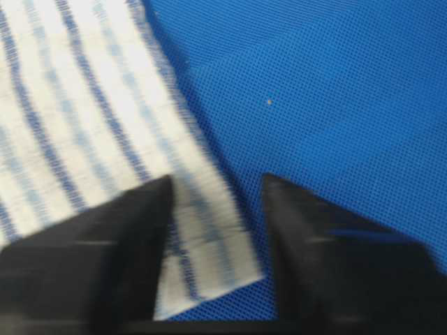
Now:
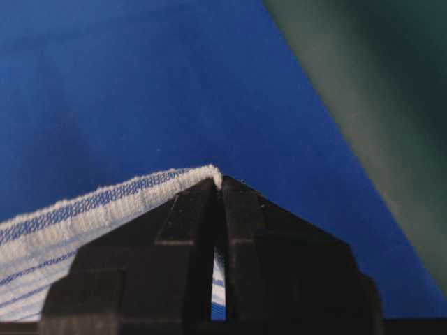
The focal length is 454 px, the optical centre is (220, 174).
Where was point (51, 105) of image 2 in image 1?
out of view
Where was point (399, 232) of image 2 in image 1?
out of view
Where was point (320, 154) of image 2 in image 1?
out of view
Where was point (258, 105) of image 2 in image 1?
out of view
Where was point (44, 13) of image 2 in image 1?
out of view
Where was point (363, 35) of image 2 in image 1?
out of view
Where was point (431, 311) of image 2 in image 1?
out of view
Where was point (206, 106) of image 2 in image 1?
out of view
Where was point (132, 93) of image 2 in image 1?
out of view
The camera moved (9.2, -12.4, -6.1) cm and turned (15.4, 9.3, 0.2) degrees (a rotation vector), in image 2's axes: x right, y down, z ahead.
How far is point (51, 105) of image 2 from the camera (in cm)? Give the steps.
Same point in image 1: out of view, so can't triangulate
Depth by eye ~ 33.8 cm
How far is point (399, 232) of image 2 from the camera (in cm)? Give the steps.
Same point in image 1: out of view, so can't triangulate
Depth by eye ~ 32.7 cm
